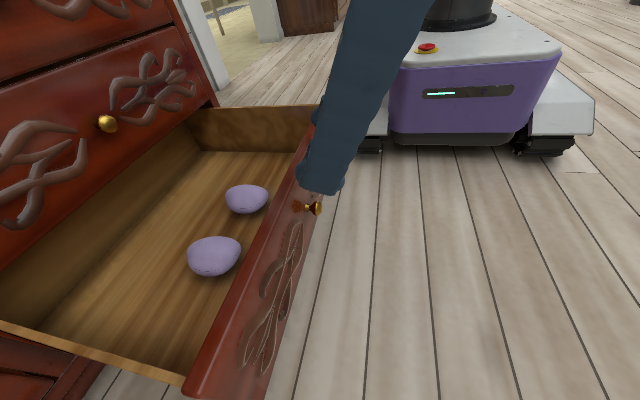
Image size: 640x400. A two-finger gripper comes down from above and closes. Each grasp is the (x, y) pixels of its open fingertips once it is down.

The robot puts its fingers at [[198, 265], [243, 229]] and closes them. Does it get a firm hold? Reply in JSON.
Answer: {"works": false, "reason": "finger_hits_object"}

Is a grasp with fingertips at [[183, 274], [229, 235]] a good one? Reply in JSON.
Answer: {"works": true}

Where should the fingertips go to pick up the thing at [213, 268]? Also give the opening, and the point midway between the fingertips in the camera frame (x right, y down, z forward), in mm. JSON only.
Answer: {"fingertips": [[196, 283], [233, 238]], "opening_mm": 87, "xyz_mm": [-168, 96, 383]}

